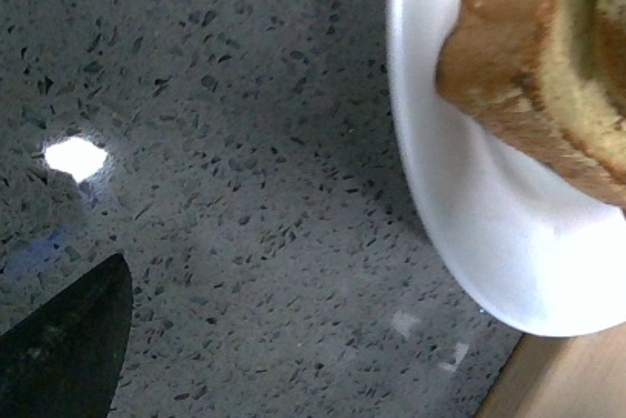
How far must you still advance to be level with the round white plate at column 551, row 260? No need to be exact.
~5 cm.
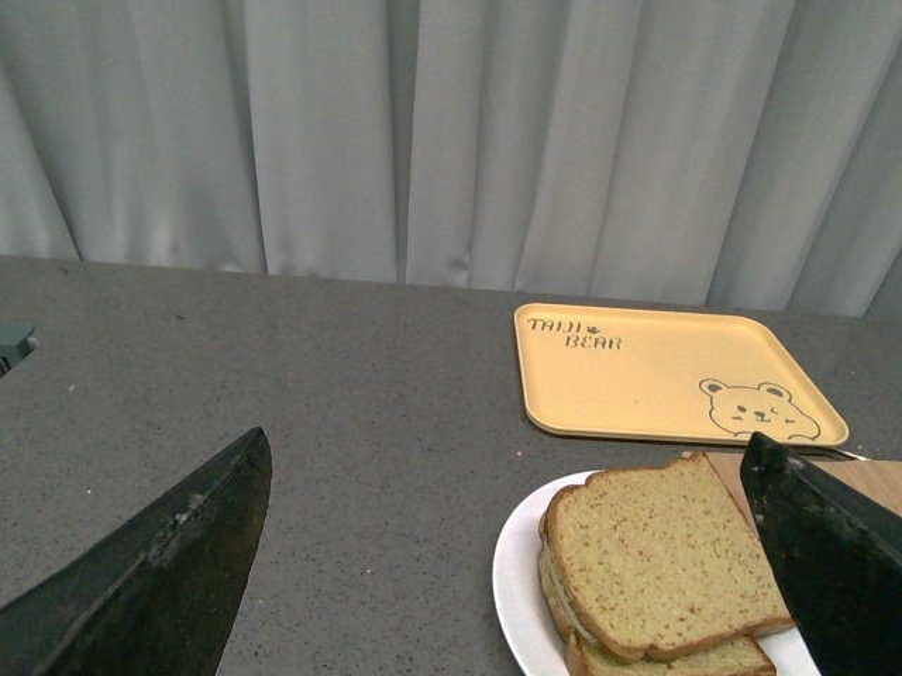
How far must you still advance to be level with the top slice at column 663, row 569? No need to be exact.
~14 cm.
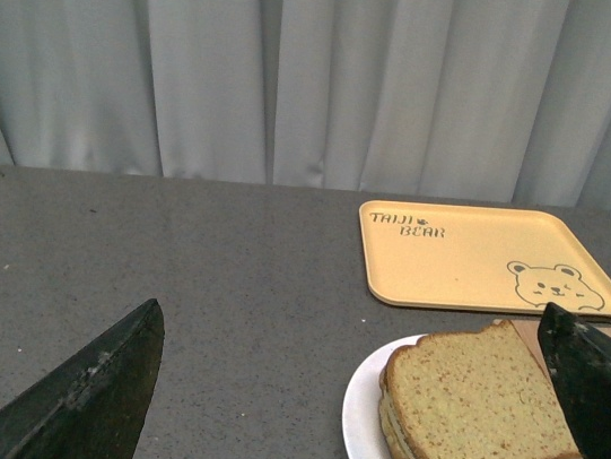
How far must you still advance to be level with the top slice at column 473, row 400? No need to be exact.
~14 cm.
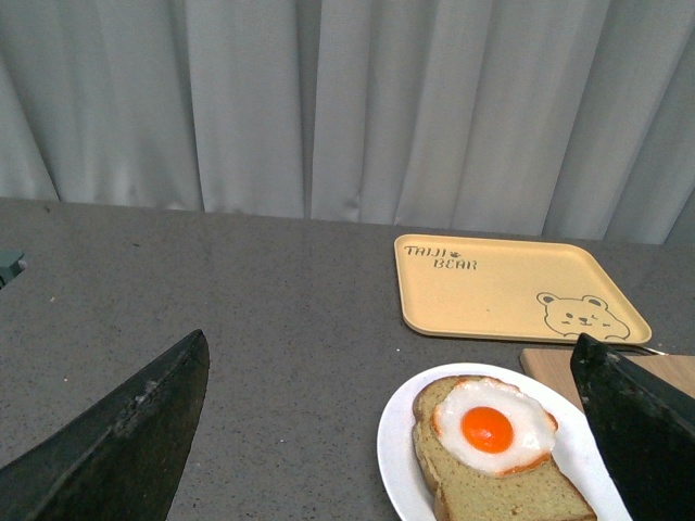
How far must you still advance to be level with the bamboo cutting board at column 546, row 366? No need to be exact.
~27 cm.
